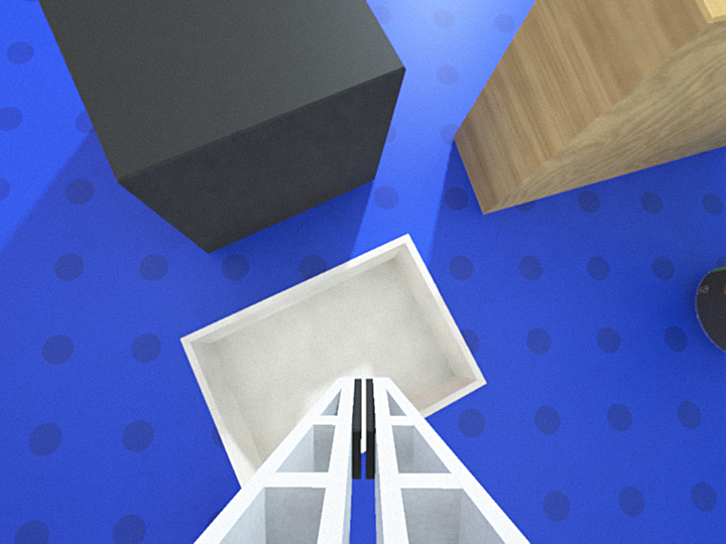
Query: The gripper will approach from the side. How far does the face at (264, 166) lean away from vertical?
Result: approximately 0 degrees
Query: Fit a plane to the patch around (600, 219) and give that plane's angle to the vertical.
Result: approximately 90 degrees
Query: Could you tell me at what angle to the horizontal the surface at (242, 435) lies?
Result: approximately 90 degrees
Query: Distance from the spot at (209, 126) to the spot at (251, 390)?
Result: approximately 4.8 in
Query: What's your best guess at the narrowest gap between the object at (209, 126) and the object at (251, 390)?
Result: approximately 1.6 in
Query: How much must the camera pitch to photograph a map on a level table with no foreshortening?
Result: approximately 13 degrees
